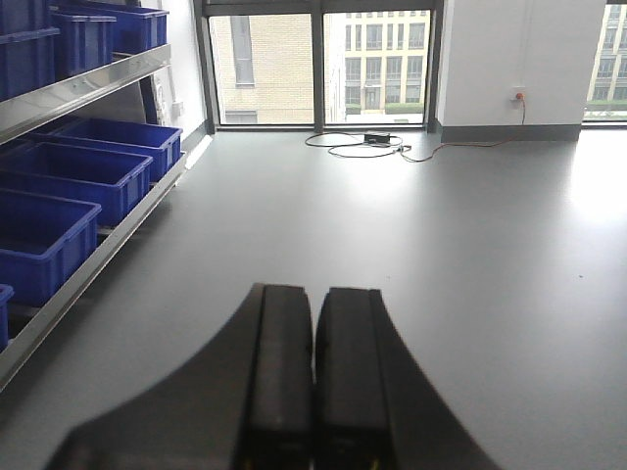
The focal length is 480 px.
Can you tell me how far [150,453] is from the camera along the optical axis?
63 mm

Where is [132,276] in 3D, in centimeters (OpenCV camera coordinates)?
(-65.8, 24.7, 189.1)

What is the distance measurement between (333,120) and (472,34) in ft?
3.67

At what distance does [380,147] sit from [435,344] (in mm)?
1828

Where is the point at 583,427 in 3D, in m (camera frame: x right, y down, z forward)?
(0.688, 0.524, 1.188)

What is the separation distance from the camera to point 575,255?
186.5 centimetres

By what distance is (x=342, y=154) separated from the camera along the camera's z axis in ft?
9.88

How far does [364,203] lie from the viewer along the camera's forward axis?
93.28 inches

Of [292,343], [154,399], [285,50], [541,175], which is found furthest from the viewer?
[285,50]

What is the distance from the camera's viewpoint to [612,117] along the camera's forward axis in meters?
3.53

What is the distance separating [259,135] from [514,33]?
6.020 ft

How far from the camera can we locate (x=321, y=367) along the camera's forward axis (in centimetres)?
9.4

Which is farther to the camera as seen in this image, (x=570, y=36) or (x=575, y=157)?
(x=570, y=36)

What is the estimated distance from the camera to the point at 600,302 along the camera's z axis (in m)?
1.61

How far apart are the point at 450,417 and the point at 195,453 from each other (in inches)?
1.66

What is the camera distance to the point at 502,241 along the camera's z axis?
6.533 ft

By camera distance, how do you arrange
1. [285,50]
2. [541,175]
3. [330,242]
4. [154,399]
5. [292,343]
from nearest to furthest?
[154,399] < [292,343] < [330,242] < [541,175] < [285,50]

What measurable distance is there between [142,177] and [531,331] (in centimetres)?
158.4

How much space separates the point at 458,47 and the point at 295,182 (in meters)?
1.57

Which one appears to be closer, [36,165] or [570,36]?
[36,165]

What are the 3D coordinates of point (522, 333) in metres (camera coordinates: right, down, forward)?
(0.678, 0.369, 1.497)

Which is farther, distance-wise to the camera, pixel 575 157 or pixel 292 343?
pixel 575 157

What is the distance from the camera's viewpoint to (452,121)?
3202 millimetres
